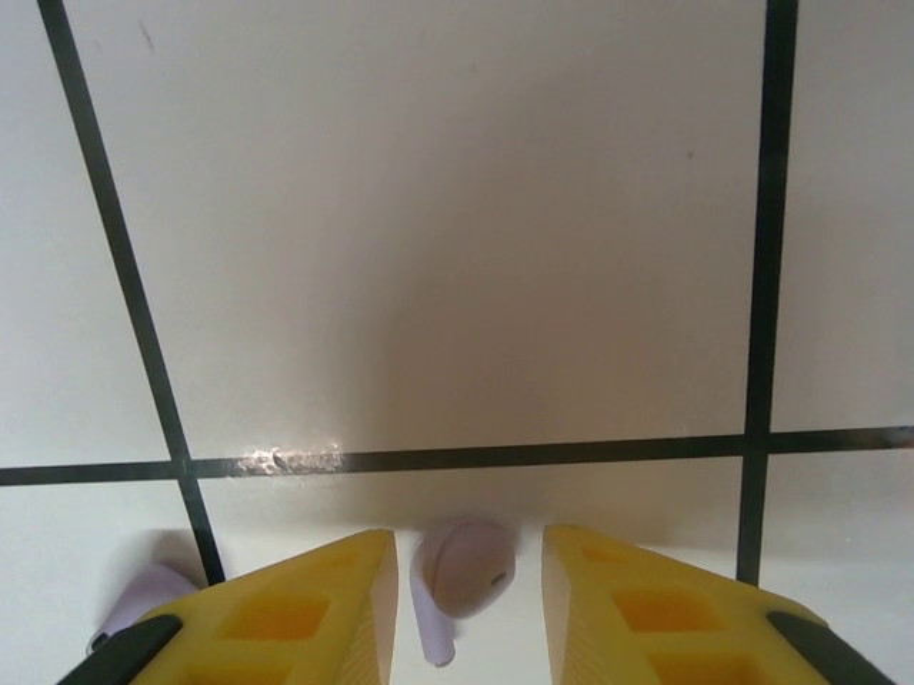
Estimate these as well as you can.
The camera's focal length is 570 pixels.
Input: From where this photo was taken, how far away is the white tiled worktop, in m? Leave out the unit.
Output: 0.086
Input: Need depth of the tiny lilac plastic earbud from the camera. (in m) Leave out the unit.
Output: 0.095
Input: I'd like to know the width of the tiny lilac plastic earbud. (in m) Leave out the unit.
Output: 0.015
